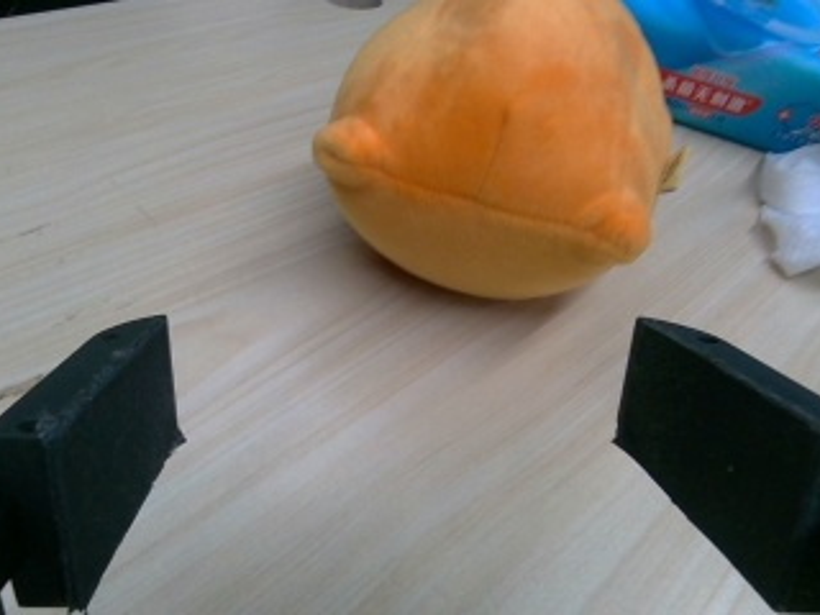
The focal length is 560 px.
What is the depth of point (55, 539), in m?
0.065
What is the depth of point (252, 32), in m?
0.412
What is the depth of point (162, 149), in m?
0.291
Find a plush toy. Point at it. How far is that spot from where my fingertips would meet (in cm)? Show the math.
Where the fingertips would meet: at (395, 344), depth ~ 11.4 cm
Plush toy: at (503, 142), depth ~ 16.3 cm
Forward = object depth - fingertip depth = 16.3 - 11.4 = 4.9 cm
Right of the fingertips ~ 3.6 cm
Down from the fingertips ~ -5.6 cm
Straight-line distance = sqrt(forward**2 + right**2 + down**2) = sqrt(4.9**2 + 3.6**2 + (-5.6)**2) = 8.3 cm
